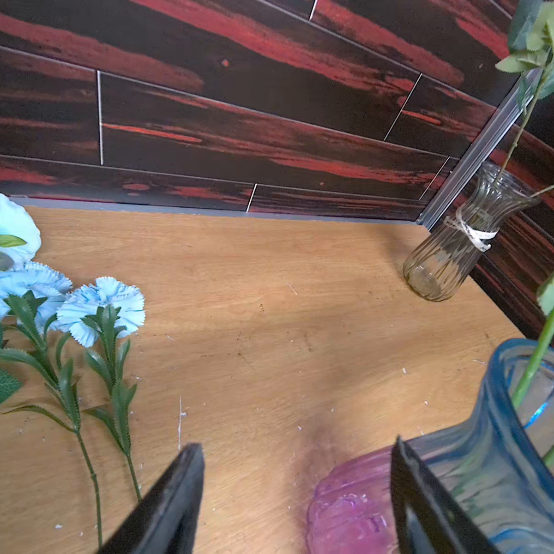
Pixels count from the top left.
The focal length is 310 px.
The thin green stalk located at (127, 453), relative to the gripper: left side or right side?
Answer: Left.
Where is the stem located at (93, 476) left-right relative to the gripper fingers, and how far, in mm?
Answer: Left by 148 mm.
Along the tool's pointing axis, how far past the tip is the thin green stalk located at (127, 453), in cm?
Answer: Approx. 9.9 cm.
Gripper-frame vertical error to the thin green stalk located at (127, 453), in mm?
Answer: Down by 137 mm.
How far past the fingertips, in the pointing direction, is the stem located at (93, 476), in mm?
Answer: Approx. 83 mm.
